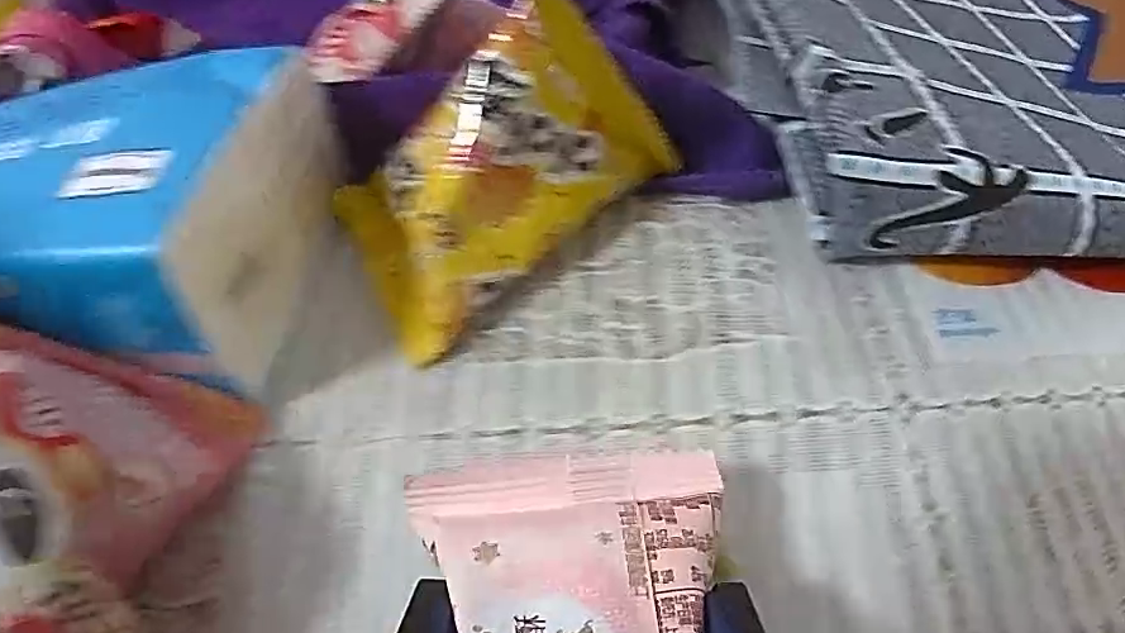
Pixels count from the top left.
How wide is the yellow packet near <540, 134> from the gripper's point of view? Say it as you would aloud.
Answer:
five centimetres
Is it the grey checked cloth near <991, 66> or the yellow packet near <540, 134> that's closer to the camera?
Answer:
the yellow packet
